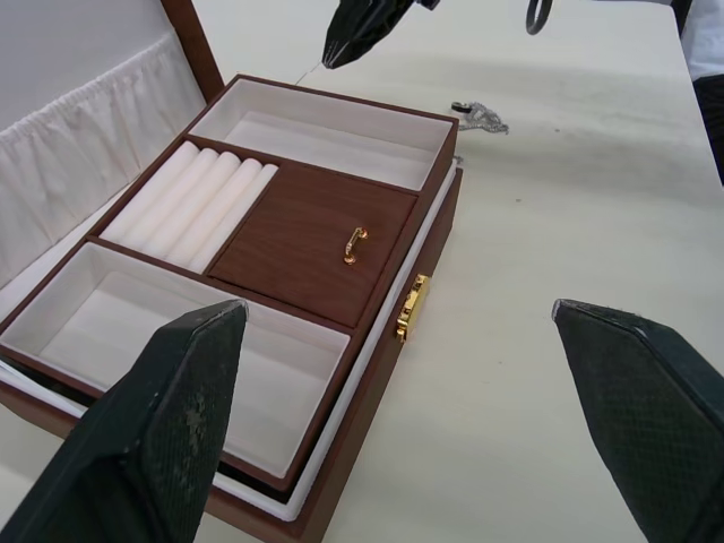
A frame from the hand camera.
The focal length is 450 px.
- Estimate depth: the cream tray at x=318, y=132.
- 0.315 m
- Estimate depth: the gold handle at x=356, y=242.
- 0.234 m
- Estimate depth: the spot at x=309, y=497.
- 0.160 m
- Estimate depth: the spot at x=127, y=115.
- 0.278 m
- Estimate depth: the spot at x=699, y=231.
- 0.315 m
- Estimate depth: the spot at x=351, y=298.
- 0.209 m
